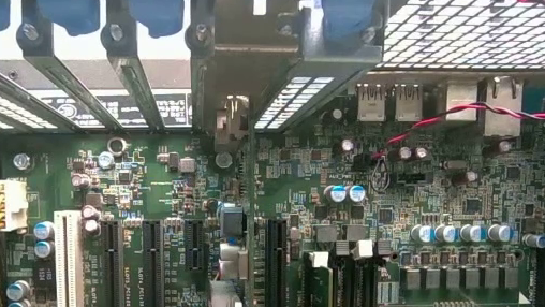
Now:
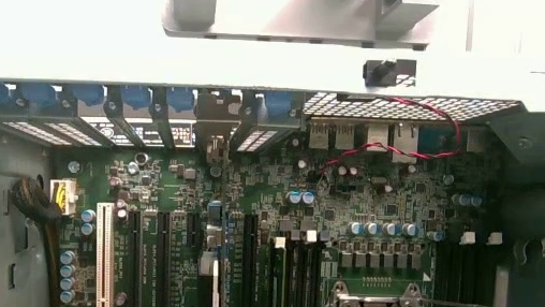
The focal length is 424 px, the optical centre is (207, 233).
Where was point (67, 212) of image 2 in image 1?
[9, 226]
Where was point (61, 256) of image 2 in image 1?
[8, 289]
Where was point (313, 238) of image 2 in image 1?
[368, 251]
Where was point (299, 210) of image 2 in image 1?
[344, 212]
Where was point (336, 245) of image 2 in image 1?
[396, 258]
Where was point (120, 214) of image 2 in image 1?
[89, 226]
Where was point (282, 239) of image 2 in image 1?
[324, 255]
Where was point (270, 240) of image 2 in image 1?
[305, 256]
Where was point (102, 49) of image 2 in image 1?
out of view
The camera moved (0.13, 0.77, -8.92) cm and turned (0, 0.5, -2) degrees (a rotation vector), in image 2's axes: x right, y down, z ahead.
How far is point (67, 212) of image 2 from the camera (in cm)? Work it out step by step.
Same point in image 1: (9, 226)
Lens distortion: small
With the camera's turn undone = (9, 226) rotated by (0, -0.5, 2) degrees = (5, 219)
Parallax in x = 5 - 67 = -62 px
Pixels from centre = 5 - 207 = -202 px
Depth = (focal length · move right - pixels from centre · move ahead) / parallax = (424 · 0.13 - (-202) · (-8.92)) / (-62) = (55.12 - 1801.84) / (-62) = -1746.72 / (-62) = 28.2 cm
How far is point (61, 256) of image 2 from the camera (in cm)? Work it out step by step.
Same point in image 1: (8, 289)
Lens distortion: small
With the camera's turn undone = (8, 289) rotated by (0, -0.5, 2) degrees = (2, 282)
Parallax in x = 2 - 61 = -59 px
Pixels from centre = 2 - 207 = -205 px
Depth = (focal length · move right - pixels from centre · move ahead) / parallax = (424 · 0.13 - (-205) · (-8.92)) / (-59) = (55.12 - 1828.6) / (-59) = -1773.48 / (-59) = 30.1 cm
